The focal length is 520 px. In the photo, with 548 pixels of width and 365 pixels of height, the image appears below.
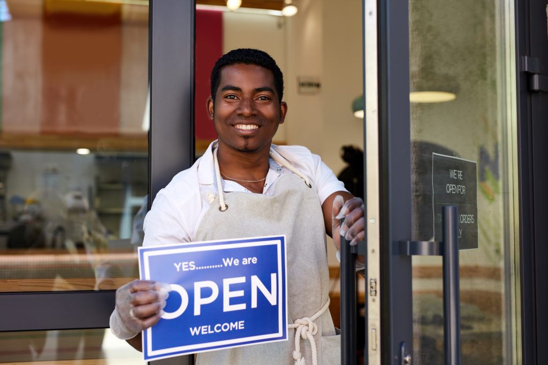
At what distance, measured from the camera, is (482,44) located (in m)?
1.39

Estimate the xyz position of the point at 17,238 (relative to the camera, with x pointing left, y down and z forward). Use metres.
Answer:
(2.31, 0.51, 4.67)

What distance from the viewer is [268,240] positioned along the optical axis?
1125 millimetres

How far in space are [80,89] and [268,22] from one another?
2.24 meters

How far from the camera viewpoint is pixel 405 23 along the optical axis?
3.27ft

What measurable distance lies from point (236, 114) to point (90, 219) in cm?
409

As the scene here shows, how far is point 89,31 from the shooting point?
182 inches

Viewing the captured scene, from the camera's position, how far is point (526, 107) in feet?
4.83

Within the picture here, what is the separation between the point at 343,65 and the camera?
5426mm

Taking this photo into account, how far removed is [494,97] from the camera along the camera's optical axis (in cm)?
142

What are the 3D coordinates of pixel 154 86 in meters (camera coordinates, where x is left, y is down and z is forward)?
(0.31, -0.25, 1.37)

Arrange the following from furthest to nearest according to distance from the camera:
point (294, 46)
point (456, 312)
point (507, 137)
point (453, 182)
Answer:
1. point (294, 46)
2. point (507, 137)
3. point (453, 182)
4. point (456, 312)

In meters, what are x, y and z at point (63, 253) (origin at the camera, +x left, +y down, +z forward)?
(1.50, 0.51, 3.72)

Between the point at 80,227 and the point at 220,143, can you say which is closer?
the point at 220,143

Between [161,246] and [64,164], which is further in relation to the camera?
[64,164]

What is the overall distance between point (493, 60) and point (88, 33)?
403cm

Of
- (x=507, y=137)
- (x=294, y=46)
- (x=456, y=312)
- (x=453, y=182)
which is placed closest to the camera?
(x=456, y=312)

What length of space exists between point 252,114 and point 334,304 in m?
2.63

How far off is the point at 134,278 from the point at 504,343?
3.55ft

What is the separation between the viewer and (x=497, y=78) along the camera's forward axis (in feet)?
4.71

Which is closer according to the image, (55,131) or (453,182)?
(453,182)

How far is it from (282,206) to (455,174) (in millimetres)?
419

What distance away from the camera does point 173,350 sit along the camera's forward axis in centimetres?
106
